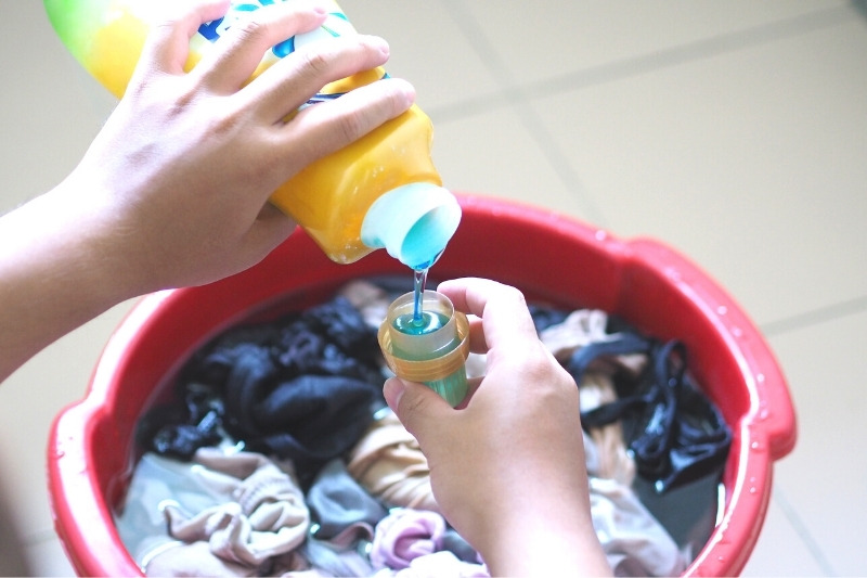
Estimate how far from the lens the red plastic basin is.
100.1 cm
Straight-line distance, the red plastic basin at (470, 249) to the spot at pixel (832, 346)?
27.2 cm
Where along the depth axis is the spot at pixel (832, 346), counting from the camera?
104.4 cm
